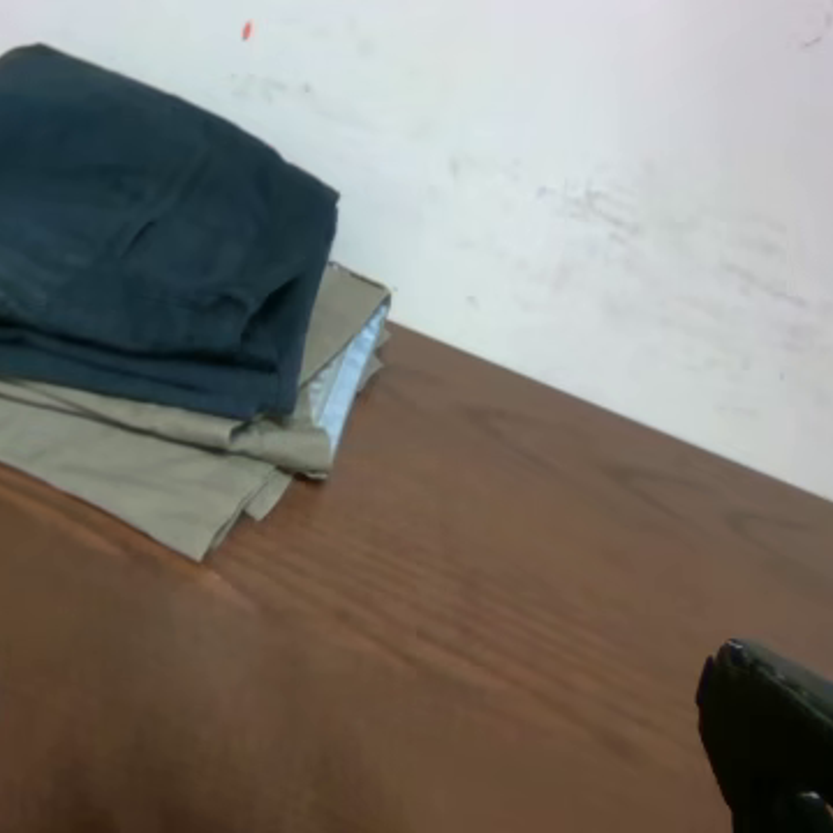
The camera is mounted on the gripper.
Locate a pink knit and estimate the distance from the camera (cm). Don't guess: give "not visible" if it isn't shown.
not visible
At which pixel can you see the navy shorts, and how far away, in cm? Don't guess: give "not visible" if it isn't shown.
x=42, y=220, 41 cm
